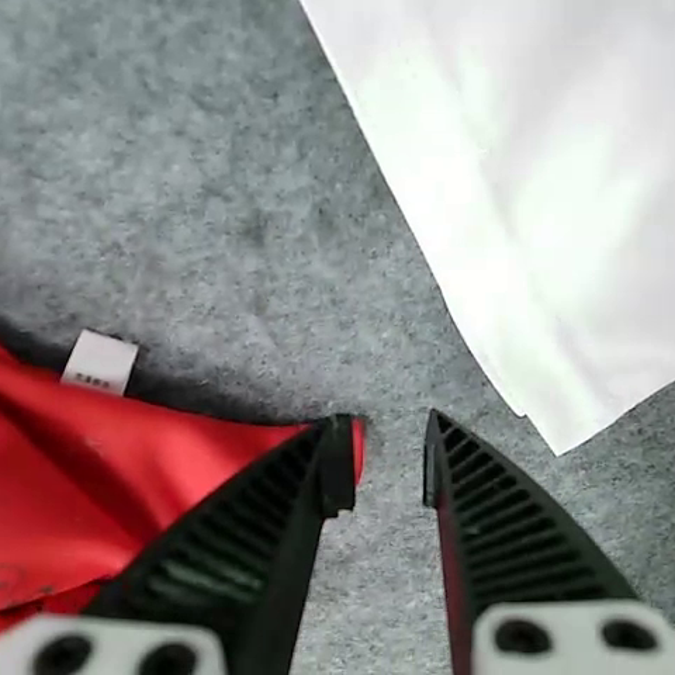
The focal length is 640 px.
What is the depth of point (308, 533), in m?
0.113
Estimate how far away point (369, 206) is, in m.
0.153
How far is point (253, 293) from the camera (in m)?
0.163
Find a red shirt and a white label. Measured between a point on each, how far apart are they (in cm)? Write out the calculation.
Red shirt: pixel (69, 492), depth ≈ 15.6 cm
White label: pixel (97, 363), depth ≈ 16.4 cm
Offset across the image ≈ 3.1 cm
Depth offset = 16.4 − 15.6 = 0.8 cm
Total distance = √(offset across the image² + depth offset²) = √(3.1² + 0.8²) = 3.2 cm
